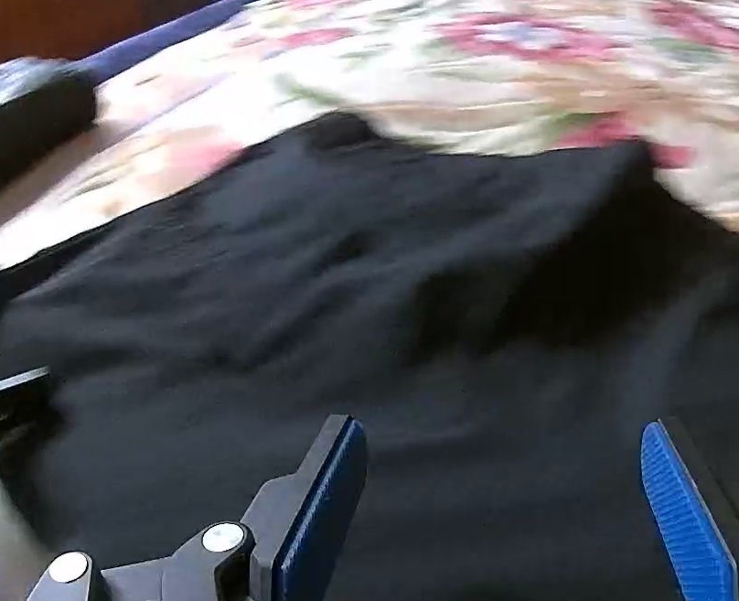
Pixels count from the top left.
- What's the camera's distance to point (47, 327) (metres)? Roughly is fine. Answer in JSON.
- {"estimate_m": 0.24}
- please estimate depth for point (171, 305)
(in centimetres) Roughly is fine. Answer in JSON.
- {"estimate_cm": 25}
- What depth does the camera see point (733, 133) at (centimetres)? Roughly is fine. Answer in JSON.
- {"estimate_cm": 38}
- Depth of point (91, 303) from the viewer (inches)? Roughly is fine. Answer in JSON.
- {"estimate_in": 10}
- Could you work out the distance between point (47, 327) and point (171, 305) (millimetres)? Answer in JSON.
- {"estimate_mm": 66}
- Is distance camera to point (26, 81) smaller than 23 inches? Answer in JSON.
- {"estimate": true}
